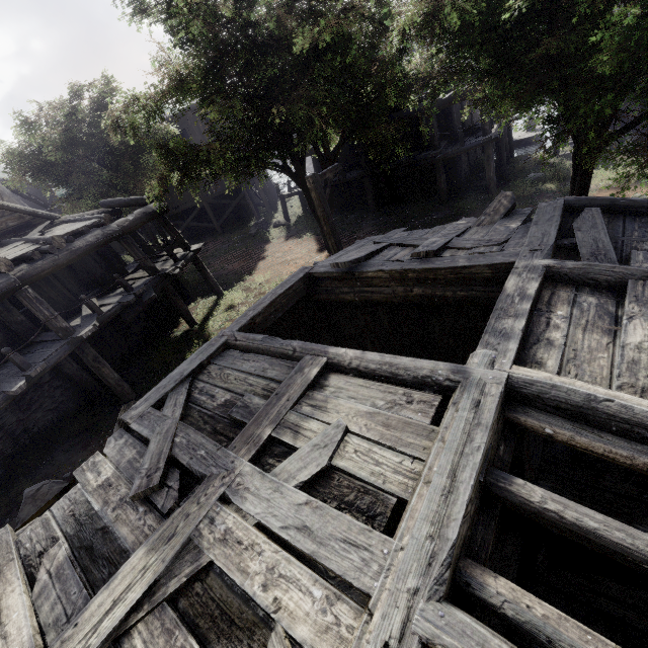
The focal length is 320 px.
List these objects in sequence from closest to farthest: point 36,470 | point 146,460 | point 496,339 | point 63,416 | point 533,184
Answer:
point 496,339 → point 146,460 → point 36,470 → point 63,416 → point 533,184

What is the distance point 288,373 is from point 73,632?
310cm

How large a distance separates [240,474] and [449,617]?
85.2 inches

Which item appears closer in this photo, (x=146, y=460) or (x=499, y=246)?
(x=146, y=460)

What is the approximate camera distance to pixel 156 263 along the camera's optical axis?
603 inches

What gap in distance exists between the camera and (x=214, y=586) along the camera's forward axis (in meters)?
2.69

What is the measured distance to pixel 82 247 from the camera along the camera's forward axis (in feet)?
35.9

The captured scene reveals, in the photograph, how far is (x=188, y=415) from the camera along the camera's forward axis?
4.72m

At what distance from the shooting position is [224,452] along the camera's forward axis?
3.72 m

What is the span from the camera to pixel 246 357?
5.41 metres

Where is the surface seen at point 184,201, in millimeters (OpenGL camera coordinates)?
(-11461, 10044, -26672)

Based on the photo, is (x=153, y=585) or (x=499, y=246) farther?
(x=499, y=246)

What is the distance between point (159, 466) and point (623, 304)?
5826 mm

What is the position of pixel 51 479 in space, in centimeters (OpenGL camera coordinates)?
(-761, -433, -903)

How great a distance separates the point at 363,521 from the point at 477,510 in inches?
37.0

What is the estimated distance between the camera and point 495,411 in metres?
2.97

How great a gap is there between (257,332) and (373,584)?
4.92 metres

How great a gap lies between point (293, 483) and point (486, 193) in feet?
62.1

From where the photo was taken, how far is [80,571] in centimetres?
325

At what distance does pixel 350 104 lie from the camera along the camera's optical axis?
1252 centimetres

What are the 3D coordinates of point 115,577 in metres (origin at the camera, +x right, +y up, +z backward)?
(-1.87, -2.28, -2.91)

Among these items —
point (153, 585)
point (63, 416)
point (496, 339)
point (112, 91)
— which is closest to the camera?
point (153, 585)

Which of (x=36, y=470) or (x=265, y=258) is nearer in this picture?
(x=36, y=470)
